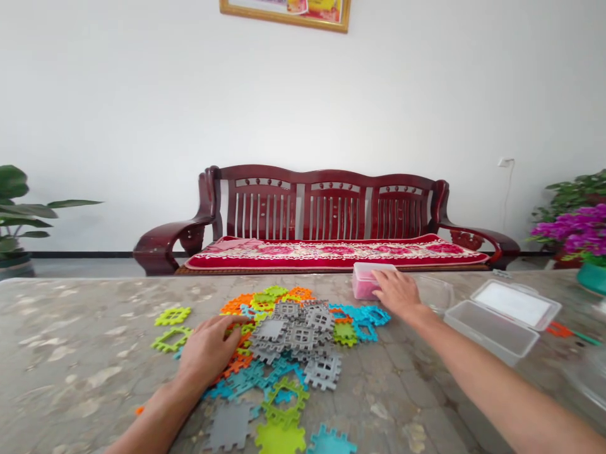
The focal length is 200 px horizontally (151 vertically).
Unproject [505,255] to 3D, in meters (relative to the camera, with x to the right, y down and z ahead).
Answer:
(1.087, 0.203, 0.951)

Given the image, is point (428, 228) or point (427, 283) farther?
point (428, 228)

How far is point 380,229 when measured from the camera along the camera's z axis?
4.697ft

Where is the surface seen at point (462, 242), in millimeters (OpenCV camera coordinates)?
(1074, 134, 1222)

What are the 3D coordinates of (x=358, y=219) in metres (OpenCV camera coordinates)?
(0.413, -0.073, 1.422)

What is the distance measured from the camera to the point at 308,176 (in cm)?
133.9

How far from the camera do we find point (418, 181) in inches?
56.44

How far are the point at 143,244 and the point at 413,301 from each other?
3.304 ft

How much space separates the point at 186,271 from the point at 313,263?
54.7cm

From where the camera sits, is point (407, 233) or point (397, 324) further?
point (407, 233)

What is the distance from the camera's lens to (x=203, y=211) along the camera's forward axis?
1332 mm

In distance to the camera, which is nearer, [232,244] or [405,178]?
[232,244]

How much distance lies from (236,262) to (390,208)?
1143 mm

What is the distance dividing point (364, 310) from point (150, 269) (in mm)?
902

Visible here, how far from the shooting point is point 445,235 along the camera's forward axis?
1.370 metres

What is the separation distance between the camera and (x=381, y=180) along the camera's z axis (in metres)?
1.374

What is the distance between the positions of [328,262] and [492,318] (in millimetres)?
642

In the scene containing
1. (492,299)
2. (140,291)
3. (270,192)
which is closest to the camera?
(492,299)

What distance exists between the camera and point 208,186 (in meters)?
1.302

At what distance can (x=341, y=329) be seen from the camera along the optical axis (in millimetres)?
403

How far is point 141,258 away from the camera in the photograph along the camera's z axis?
889 millimetres

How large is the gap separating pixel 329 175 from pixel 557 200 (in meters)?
2.011

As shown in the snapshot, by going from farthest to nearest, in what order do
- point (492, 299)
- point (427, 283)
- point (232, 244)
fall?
point (232, 244) > point (427, 283) > point (492, 299)
